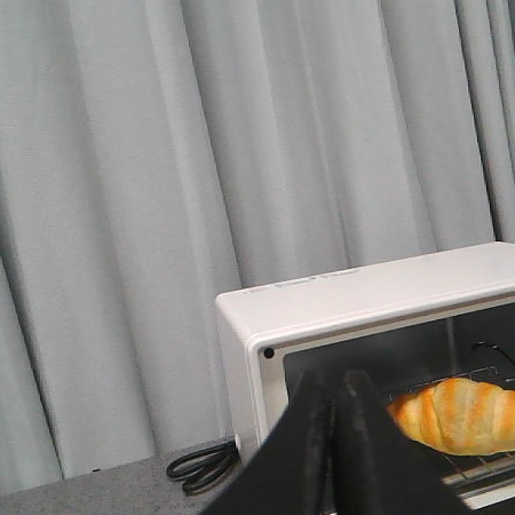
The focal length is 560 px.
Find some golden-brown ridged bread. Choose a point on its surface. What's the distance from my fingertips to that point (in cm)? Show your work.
Where the fingertips would meet: pixel (330, 412), depth ≈ 11.6 cm
Golden-brown ridged bread: pixel (460, 417), depth ≈ 45.3 cm
Forward = object depth - fingertip depth = 45.3 - 11.6 = 33.7 cm
Right of the fingertips ≈ 10.3 cm
Down from the fingertips ≈ 9.9 cm
Distance = √(forward² + right² + down²) = √(33.7² + 10.3² + 9.9²) = 36.6 cm
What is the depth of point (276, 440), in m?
0.084
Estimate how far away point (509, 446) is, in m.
0.453
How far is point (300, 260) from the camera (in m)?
0.727
